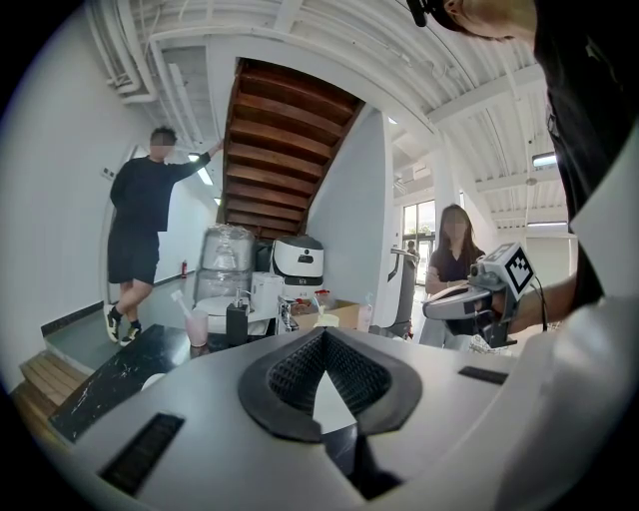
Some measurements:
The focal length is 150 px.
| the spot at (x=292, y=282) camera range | 146 cm. |
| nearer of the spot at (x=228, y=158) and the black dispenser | The black dispenser. |
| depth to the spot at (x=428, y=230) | 597 cm. |
